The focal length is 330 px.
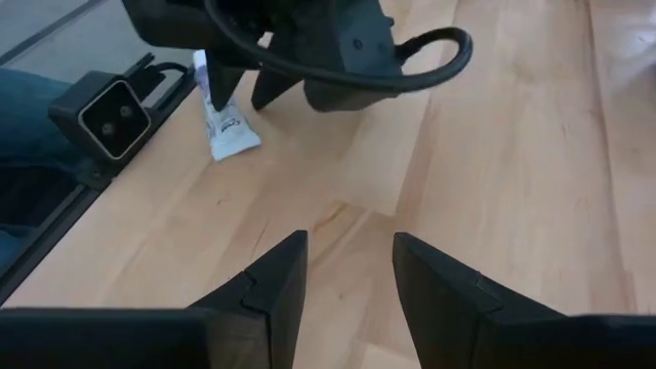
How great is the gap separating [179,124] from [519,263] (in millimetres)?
262

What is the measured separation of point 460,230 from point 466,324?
16.3 cm

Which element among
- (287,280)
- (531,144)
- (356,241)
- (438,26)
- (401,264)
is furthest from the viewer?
(438,26)

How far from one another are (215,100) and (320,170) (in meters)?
0.089

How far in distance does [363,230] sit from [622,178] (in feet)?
0.632

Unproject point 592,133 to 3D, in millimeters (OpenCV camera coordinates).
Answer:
(211, -43, 260)

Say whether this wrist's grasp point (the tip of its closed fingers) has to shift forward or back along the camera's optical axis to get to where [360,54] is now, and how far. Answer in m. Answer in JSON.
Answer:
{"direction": "forward", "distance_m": 0.049}

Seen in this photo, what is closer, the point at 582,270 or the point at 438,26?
the point at 582,270

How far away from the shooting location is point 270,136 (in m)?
0.258

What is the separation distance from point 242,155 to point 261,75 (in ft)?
0.213

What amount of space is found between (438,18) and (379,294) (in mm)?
303

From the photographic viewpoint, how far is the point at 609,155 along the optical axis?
0.814 ft

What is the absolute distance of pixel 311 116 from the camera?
0.888ft

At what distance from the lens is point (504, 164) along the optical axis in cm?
24.3

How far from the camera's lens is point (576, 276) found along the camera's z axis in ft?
0.644

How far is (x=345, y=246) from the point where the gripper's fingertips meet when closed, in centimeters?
10.0

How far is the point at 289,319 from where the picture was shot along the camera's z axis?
0.077 m

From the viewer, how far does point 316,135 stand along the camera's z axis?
259 millimetres

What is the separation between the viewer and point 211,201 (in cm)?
22.6

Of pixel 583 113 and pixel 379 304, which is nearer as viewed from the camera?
pixel 379 304

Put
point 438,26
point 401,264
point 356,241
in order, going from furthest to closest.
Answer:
point 438,26
point 356,241
point 401,264

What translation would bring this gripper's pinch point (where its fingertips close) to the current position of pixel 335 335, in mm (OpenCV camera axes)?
(-6, 61, 69)

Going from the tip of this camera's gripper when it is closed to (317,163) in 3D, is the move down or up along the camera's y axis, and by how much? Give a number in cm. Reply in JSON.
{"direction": "up", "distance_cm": 3.6}

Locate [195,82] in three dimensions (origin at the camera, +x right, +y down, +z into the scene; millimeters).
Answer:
(-116, -94, 293)

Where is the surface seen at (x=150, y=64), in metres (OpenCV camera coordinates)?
(-0.137, -0.096, 0.256)

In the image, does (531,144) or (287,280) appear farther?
(531,144)

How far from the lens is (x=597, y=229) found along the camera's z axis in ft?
0.700
